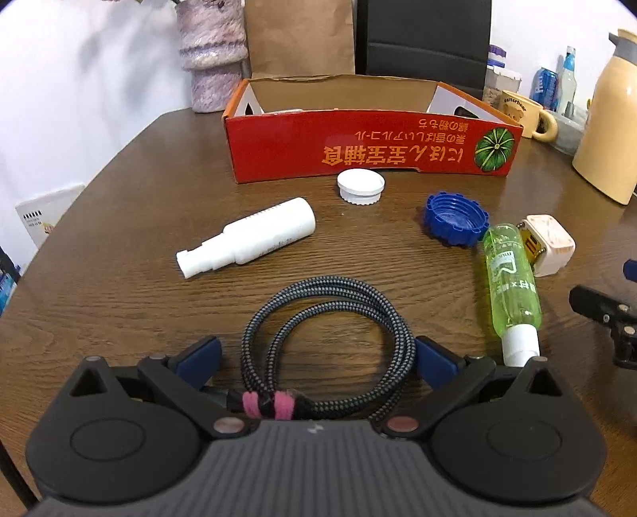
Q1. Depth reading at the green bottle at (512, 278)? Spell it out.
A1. Six inches.

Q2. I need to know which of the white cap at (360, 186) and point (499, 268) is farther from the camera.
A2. The white cap at (360, 186).

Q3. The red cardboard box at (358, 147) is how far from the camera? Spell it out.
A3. Ten inches.

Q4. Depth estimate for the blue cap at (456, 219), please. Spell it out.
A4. Eight inches.

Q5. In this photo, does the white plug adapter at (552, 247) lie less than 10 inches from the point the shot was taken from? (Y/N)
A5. Y.

